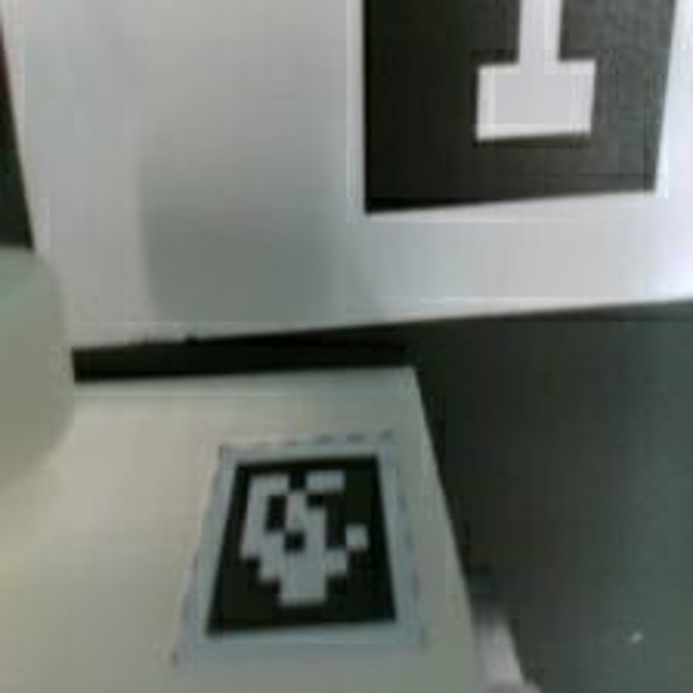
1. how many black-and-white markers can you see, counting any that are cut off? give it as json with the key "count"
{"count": 2}
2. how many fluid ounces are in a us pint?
there are 16 us fluid ounces in a us pint.
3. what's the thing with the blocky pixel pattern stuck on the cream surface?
a fiducial marker tag
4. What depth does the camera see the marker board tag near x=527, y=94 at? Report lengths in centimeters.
~7.6 centimeters.
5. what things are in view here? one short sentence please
there's a white board with part of a big black-and-white marker, a pale cream surface with a smaller marker on it, a rounded pale object at the left edge, and a dark grey surface.
